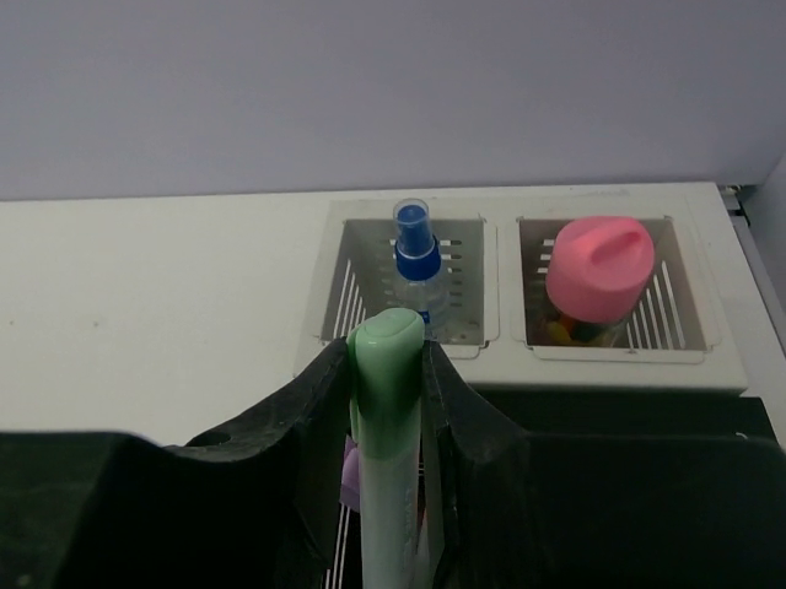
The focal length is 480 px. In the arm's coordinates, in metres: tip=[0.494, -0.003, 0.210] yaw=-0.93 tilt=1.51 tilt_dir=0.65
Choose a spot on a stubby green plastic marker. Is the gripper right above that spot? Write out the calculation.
Stubby green plastic marker: pixel (386, 344)
Going straight down, the gripper lands at: (384, 352)
Error right in the picture ≈ 0.002 m
Error up in the picture ≈ -0.004 m
Picture right, in the arm's axes = (cos(yaw), sin(yaw)) = (cos(-0.93), sin(-0.93)) = (0.598, -0.802)
Picture up, in the arm's axes = (-sin(yaw), cos(yaw)) = (0.802, 0.598)
Move = error right × picture right + error up × picture up = 0.002 × (0.598, -0.802) + (-0.004) × (0.802, 0.598) = (-0.002, -0.004) m
Target = tip + move = (0.494, -0.003) + (-0.002, -0.004) = (0.492, -0.007) m
Distance to move = √((-0.002)² + (-0.004)²) = 0.004 m
Lined up (within 0.02 m)? 0.004 < 0.02, so yes
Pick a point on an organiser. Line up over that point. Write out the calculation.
Organiser: pixel (676, 344)
Going straight down, the gripper lands at: (384, 352)
Error right in the picture ≈ 0.118 m
Error up in the picture ≈ 0.033 m
Picture right, in the arm's axes = (cos(yaw), sin(yaw)) = (cos(-0.93), sin(-0.93)) = (0.598, -0.802)
Picture up, in the arm's axes = (-sin(yaw), cos(yaw)) = (0.802, 0.598)
Move = error right × picture right + error up × picture up = 0.118 × (0.598, -0.802) + 0.033 × (0.802, 0.598) = (0.097, -0.075) m
Target = tip + move = (0.494, -0.003) + (0.097, -0.075) = (0.591, -0.078) m
Distance to move = √(0.097² + (-0.075)²) = 0.123 m
Lined up to begin with (within 0.02 m)? 0.123 ≥ 0.02, so no
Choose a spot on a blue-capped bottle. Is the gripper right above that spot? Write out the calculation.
Blue-capped bottle: pixel (421, 291)
Going straight down, the gripper lands at: (384, 352)
Error right in the picture ≈ 0.007 m
Error up in the picture ≈ 0.077 m
Picture right, in the arm's axes = (cos(yaw), sin(yaw)) = (cos(-0.93), sin(-0.93)) = (0.598, -0.802)
Picture up, in the arm's axes = (-sin(yaw), cos(yaw)) = (0.802, 0.598)
Move = error right × picture right + error up × picture up = 0.007 × (0.598, -0.802) + 0.077 × (0.802, 0.598) = (0.066, 0.040) m
Target = tip + move = (0.494, -0.003) + (0.066, 0.040) = (0.560, 0.037) m
Distance to move = √(0.066² + 0.040²) = 0.077 m
Lined up (within 0.02 m)? 0.077 ≥ 0.02, so no
